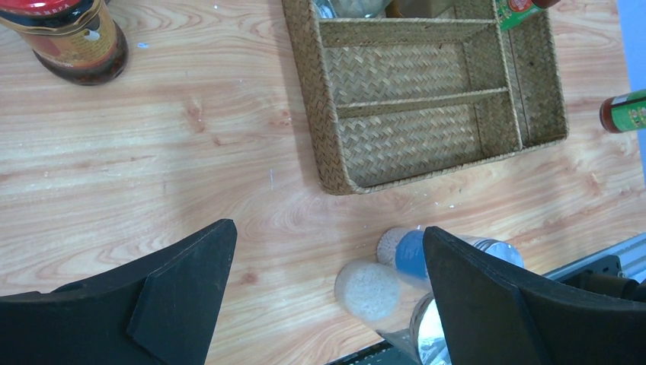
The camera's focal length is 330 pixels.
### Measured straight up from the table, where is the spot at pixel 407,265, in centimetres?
6.5 centimetres

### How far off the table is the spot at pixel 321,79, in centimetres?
5.4 centimetres

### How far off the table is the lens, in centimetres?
34.3 centimetres

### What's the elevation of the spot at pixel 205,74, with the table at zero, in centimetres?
0.0 centimetres

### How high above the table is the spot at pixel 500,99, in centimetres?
4.5 centimetres

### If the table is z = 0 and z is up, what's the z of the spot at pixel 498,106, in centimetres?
4.0 centimetres

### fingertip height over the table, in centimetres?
20.4 centimetres

